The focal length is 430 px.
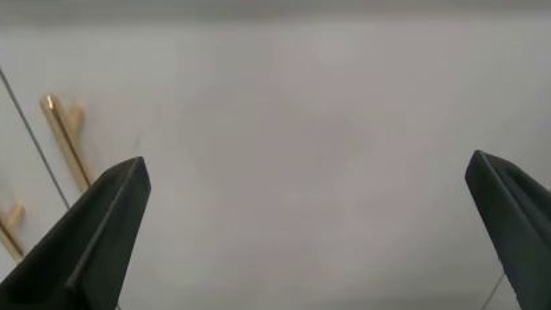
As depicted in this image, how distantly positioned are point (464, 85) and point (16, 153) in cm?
29.7

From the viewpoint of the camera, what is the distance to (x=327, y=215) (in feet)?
1.15

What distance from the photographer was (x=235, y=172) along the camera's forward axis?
1.028ft

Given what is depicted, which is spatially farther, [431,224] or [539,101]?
[431,224]

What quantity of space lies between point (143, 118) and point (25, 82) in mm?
69

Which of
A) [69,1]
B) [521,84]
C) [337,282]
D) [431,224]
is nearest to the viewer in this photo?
[69,1]

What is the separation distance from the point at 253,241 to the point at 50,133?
179 mm

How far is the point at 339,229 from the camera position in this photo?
0.36 m

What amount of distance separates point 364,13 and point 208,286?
303 mm

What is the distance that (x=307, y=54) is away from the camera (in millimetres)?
248

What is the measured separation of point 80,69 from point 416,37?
0.19m

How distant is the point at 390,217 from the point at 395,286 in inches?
4.68

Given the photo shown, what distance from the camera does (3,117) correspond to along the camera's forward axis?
27.5 cm

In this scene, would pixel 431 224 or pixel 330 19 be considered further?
pixel 431 224

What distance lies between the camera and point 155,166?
307 millimetres

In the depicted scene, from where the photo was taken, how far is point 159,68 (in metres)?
0.25

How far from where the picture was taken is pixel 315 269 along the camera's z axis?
1.331 feet

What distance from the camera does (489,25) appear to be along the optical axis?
238 millimetres

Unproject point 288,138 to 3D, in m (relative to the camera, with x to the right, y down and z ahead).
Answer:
(0.008, -0.011, 0.292)

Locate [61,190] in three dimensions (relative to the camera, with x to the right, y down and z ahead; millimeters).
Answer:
(-160, 26, 322)

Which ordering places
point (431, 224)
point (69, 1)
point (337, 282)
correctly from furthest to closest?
1. point (337, 282)
2. point (431, 224)
3. point (69, 1)

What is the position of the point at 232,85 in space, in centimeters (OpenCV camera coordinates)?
(-2.6, -4.1, 26.2)

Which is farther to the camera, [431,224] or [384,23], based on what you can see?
[431,224]
